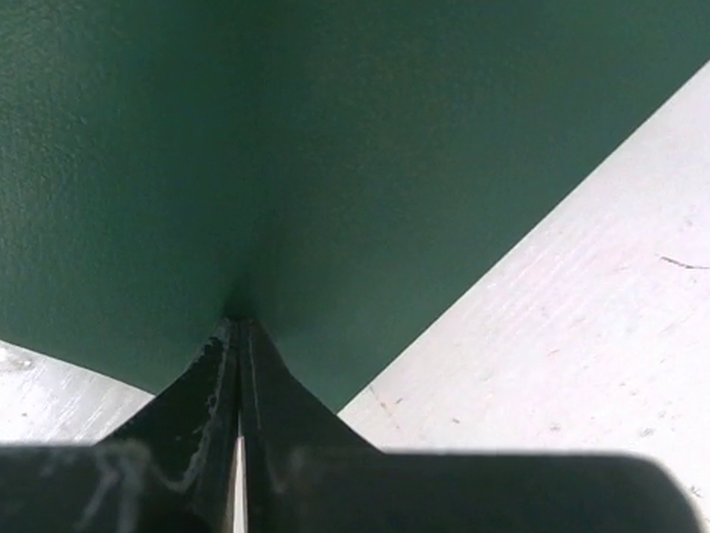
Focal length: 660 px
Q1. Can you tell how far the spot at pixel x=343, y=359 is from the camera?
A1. About 6.4 in.

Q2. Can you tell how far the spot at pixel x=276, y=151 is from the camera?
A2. About 5.2 in.

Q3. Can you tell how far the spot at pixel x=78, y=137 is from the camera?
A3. About 4.8 in.

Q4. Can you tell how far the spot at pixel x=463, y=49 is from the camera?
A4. About 5.1 in.

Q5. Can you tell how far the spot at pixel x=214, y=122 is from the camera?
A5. About 5.0 in.

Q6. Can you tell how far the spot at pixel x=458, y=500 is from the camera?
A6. About 1.4 in.

